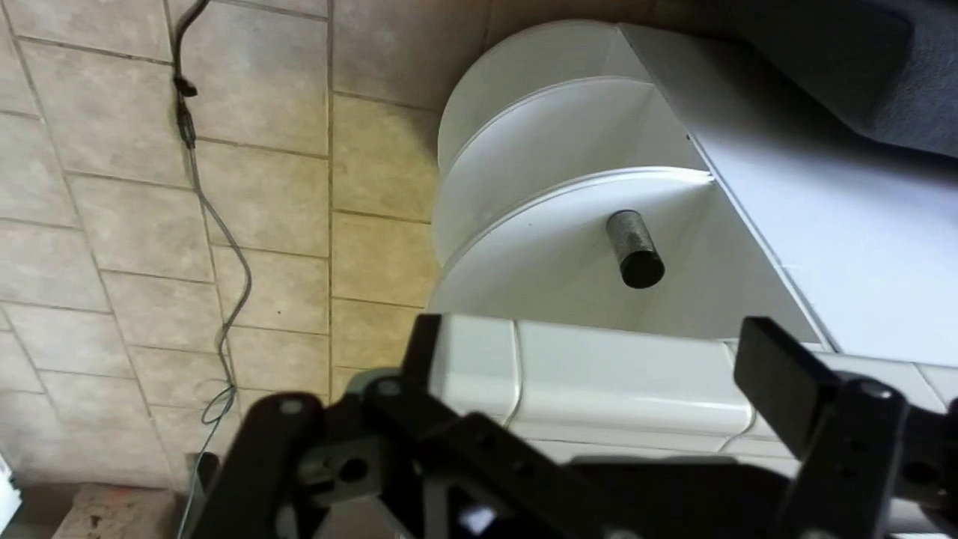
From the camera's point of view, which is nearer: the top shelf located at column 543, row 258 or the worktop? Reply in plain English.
Between the worktop and the top shelf, the nearer to the camera turns out to be the worktop.
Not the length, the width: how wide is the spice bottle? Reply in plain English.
Width-wise, the spice bottle comes in at 0.042m.
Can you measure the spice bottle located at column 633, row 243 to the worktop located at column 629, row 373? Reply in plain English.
The worktop lies at a distance from the spice bottle of about 0.252m.
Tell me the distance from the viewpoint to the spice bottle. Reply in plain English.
The spice bottle sits 0.596m from the camera.
